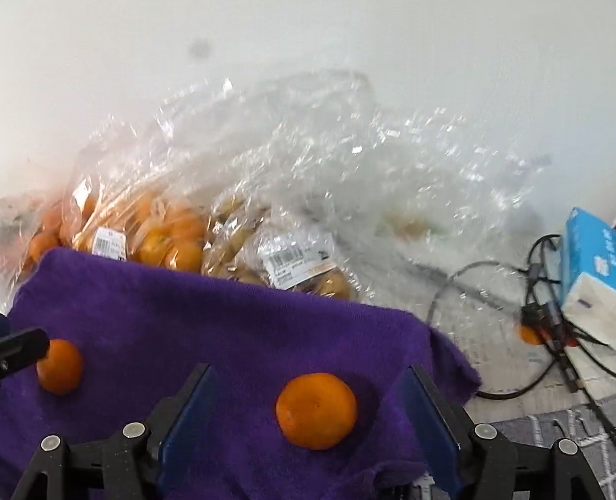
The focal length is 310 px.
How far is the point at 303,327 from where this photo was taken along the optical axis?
0.614 ft

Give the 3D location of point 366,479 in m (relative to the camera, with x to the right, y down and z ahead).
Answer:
(0.027, 0.103, 0.110)

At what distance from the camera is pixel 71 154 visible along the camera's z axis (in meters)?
0.30

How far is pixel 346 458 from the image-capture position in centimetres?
13.8

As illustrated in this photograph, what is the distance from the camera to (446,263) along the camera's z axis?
0.24m

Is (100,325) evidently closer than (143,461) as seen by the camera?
No

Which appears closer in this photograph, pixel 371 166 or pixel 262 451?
pixel 262 451

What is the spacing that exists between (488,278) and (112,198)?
0.35 meters

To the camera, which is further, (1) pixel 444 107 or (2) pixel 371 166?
(1) pixel 444 107

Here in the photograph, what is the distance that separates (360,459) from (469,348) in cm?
11.7

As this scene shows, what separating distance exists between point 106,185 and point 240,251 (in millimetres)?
171

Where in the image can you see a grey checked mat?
(590, 447)

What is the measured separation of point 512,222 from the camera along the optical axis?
0.31 meters

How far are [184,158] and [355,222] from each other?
16.3cm

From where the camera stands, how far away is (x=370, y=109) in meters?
0.23

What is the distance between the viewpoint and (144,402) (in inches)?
6.33

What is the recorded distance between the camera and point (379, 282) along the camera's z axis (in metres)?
0.21

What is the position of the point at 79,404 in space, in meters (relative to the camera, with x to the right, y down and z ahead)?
(-0.162, 0.102, 0.152)

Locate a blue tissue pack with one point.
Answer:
[603, 288]
